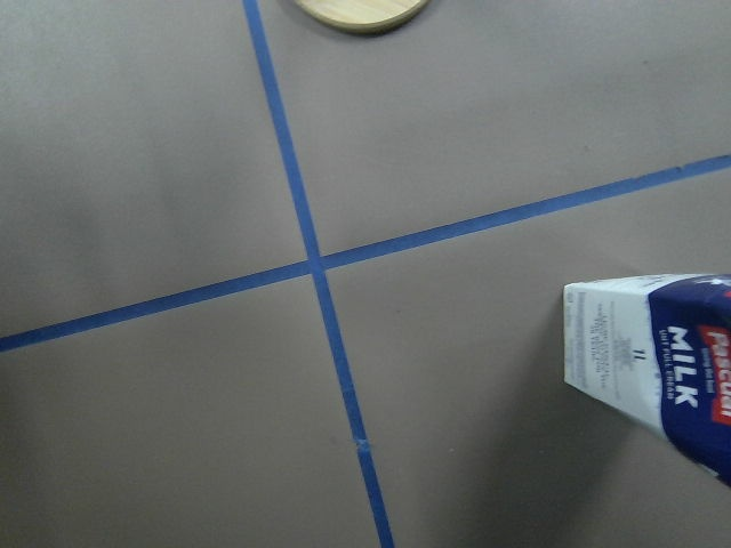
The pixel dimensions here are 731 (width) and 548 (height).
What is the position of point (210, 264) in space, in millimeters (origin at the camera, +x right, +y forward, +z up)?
(-111, 379, 9)

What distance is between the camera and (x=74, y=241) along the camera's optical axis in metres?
0.379

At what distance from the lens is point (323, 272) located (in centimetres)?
37.9

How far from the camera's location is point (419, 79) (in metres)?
0.373

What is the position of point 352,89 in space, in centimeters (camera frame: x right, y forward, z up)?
(-1.0, 37.4, 13.2)

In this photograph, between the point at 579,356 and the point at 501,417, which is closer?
the point at 579,356

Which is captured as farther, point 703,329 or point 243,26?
point 243,26

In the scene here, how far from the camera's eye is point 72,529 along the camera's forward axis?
388mm

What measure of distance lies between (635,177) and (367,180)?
0.190 meters

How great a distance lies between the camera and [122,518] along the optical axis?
1.271 feet

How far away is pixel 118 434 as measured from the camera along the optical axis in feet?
1.263

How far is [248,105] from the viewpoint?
1.229 feet

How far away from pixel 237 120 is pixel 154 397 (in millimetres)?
207

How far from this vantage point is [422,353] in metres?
0.382

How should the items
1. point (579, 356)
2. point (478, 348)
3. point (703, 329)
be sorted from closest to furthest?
1. point (703, 329)
2. point (579, 356)
3. point (478, 348)

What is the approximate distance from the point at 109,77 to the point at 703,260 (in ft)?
1.447

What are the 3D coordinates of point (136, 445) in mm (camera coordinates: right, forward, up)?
(-166, 385, -122)

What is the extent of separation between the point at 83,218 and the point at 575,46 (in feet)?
1.207

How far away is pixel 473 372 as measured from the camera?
1.253ft

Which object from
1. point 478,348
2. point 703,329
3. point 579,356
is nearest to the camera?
point 703,329

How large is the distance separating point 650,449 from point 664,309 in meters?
0.173

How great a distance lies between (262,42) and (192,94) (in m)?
0.061

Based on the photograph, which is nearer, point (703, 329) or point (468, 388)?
point (703, 329)
